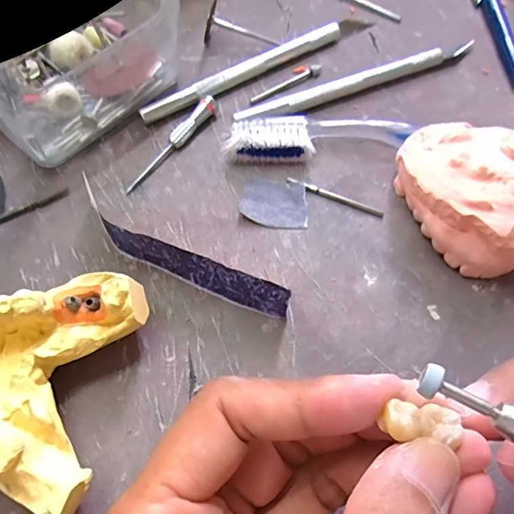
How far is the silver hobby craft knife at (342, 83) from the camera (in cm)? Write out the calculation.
Edges: (238, 120), (474, 42)
Real span parallel to the image plane ~ 12.4 cm
Span in the image = sqrt((474 - 238)**2 + (120 - 42)**2) = 249 px
Focal length ~ 460 px
Depth = focal length * real span / span in the image = 460 * 12.4 / 249 = 22.9 cm
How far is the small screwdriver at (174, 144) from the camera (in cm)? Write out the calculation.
Edges: (125, 190), (215, 101)
Real span parallel to the image plane ~ 5.7 cm
Span in the image = sqrt((215 - 125)**2 + (190 - 101)**2) = 127 px
Depth = focal length * real span / span in the image = 460 * 5.7 / 127 = 20.6 cm
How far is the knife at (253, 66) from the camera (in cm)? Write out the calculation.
Edges: (141, 117), (359, 20)
Real span parallel to the image plane ~ 12.1 cm
Span in the image = sqrt((359 - 141)**2 + (117 - 20)**2) = 239 px
Depth = focal length * real span / span in the image = 460 * 12.1 / 239 = 23.3 cm
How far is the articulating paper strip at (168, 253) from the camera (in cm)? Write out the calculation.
Edges: (90, 202), (286, 315)
Real span parallel to the image plane ~ 8.9 cm
Span in the image = sqrt((286 - 90)**2 + (315 - 202)**2) = 226 px
Depth = focal length * real span / span in the image = 460 * 8.9 / 226 = 18.1 cm
